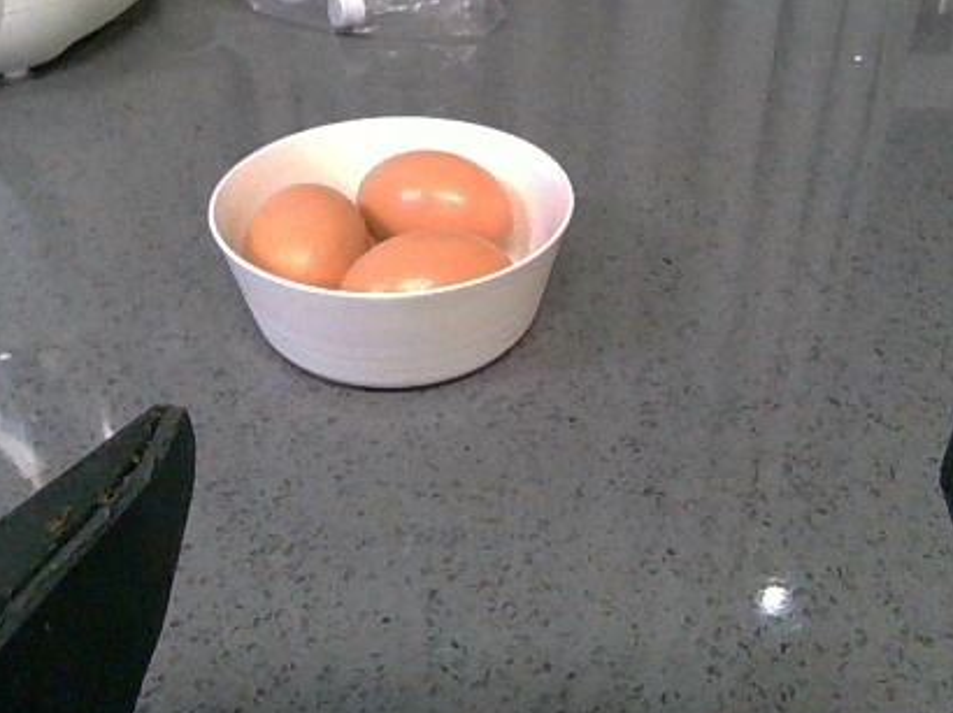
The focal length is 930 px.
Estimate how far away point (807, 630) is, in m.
0.219
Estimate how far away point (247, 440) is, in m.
0.272
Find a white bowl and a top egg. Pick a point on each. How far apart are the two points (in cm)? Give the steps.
White bowl: pixel (375, 340), depth ~ 26.8 cm
Top egg: pixel (426, 189), depth ~ 32.4 cm
Difference in the image plane ~ 4.8 cm
Depth difference = 32.4 - 26.8 = 5.6 cm
Distance = sqrt(difference in the image plane**2 + depth difference**2) = sqrt(4.8**2 + 5.6**2) = 7.4 cm
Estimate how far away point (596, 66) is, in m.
0.538
